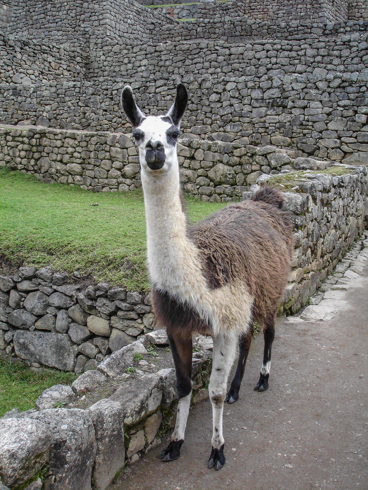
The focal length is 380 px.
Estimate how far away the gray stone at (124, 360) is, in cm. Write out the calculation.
Endpoints: (103, 373), (142, 343)
Real span ≈ 37.4 cm
Span in pixels = √((142 - 103)² + (373 - 343)²) = 49 px
Distance = focal length × real span / span in pixels = 380 × 37.4 / 49 = 290.0 cm
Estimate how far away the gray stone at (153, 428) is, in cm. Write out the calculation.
Endpoints: (160, 410), (147, 441)
Real span ≈ 21.5 cm
Span in pixels = √((160 - 147)² + (441 - 410)²) = 34 px
Distance = focal length × real span / span in pixels = 380 × 21.5 / 34 = 240.3 cm
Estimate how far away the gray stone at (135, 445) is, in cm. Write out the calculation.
Endpoints: (142, 429), (128, 457)
Real span ≈ 19.5 cm
Span in pixels = √((142 - 128)² + (457 - 429)²) = 31 px
Distance = focal length × real span / span in pixels = 380 × 19.5 / 31 = 239.0 cm
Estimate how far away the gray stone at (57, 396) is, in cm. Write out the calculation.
Endpoints: (35, 404), (74, 393)
Real span ≈ 27.5 cm
Span in pixels = √((74 - 35)² + (404 - 393)²) = 41 px
Distance = focal length × real span / span in pixels = 380 × 27.5 / 41 = 254.9 cm
